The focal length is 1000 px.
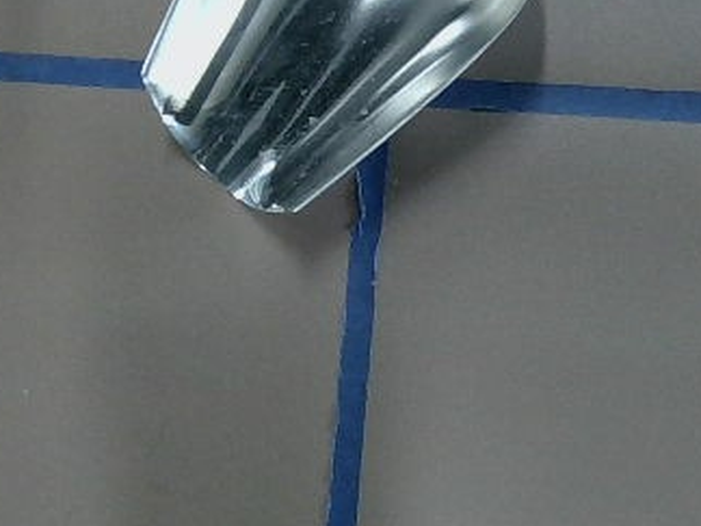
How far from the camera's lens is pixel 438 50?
30.2cm

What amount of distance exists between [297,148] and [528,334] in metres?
0.10

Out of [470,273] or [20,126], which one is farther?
[20,126]

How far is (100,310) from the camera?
0.35 meters

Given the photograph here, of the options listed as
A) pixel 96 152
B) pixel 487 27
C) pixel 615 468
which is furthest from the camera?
pixel 96 152

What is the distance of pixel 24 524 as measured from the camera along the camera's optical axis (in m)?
0.35

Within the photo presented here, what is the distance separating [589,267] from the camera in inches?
12.67

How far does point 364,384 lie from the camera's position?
1.089 feet

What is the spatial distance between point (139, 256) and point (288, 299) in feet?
0.18

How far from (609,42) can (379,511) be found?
171 millimetres

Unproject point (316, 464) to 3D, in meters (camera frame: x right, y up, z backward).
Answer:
(-0.011, -0.067, -0.334)

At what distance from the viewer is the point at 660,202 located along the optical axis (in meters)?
0.32

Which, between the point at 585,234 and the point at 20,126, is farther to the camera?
the point at 20,126

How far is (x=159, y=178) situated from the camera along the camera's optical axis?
1.126 ft

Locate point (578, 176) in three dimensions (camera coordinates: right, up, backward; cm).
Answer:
(7.4, 2.8, -32.2)

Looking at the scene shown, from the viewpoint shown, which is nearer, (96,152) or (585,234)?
(585,234)

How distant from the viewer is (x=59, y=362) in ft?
1.14

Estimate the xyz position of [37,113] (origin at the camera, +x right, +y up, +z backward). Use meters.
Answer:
(-0.108, 0.052, -0.350)

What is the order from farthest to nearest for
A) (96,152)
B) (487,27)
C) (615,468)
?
(96,152), (615,468), (487,27)

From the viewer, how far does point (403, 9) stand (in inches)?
12.12

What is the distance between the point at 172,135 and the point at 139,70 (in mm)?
30

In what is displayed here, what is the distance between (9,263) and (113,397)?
5.9 centimetres

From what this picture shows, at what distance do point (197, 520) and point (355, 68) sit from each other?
0.521 feet
